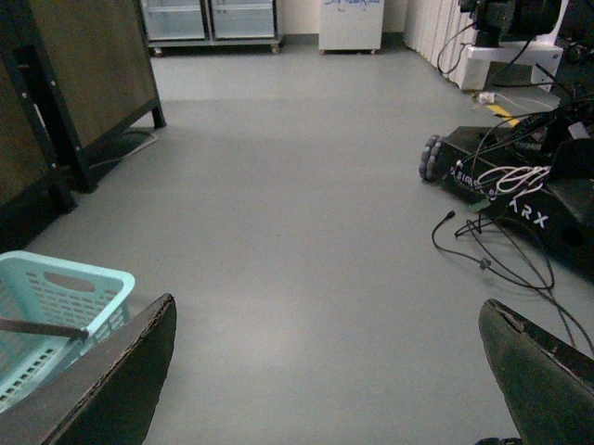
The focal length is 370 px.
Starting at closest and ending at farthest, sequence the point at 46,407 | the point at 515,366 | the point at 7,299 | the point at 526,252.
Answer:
the point at 46,407, the point at 515,366, the point at 7,299, the point at 526,252

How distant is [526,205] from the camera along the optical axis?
2.925ft

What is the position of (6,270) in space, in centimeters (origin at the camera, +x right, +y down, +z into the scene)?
(-51.2, 7.7, 64.5)

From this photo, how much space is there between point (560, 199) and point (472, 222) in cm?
25.8

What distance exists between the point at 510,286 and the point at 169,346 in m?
0.887

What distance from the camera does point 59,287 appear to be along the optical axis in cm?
65.5

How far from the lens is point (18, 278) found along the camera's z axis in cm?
65.8

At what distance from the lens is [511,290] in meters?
0.803

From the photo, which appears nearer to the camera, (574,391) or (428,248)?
(574,391)

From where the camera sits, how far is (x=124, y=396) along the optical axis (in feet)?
0.245

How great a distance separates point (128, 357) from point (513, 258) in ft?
3.265

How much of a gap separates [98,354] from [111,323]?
570 mm

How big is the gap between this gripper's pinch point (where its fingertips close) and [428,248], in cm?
90.9

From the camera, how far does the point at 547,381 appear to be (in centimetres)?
7.6

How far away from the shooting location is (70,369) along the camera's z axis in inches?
2.79

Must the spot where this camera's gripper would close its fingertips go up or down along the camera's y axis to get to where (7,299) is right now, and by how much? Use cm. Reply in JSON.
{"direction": "down", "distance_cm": 10.9}

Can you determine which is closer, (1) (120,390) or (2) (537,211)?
(1) (120,390)

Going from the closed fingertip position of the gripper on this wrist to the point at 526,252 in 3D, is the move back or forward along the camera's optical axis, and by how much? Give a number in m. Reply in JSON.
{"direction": "forward", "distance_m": 0.800}

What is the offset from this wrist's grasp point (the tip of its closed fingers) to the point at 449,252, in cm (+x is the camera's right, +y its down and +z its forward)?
(37.7, 4.3, 83.0)

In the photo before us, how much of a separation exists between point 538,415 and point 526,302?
824mm

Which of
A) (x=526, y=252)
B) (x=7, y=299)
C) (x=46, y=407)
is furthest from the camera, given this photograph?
(x=526, y=252)

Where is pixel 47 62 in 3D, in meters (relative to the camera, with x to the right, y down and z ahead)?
(-0.720, -0.475, 1.055)

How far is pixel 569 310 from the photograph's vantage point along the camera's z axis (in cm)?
74.5

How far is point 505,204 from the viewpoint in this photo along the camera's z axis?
94.7 centimetres

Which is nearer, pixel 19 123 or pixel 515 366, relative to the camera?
pixel 515 366

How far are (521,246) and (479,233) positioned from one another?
10.5cm

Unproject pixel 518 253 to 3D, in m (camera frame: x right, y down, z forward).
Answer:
(0.548, 0.066, 0.909)
